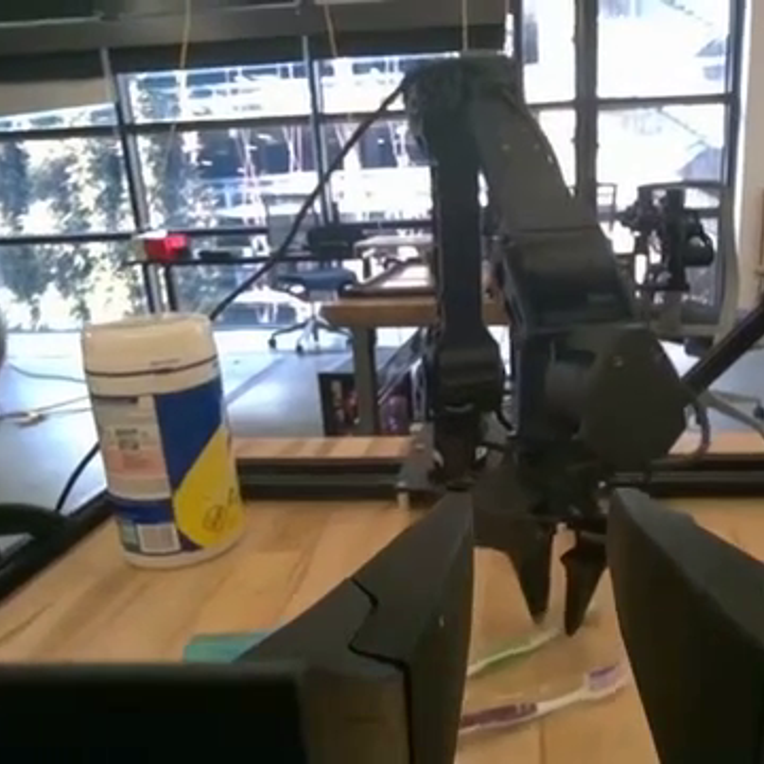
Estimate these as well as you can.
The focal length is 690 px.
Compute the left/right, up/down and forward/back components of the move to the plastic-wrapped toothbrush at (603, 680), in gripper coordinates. Right by 6.7 cm, down by 27.5 cm, forward by 25.8 cm.
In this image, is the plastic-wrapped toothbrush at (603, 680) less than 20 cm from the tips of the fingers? No.
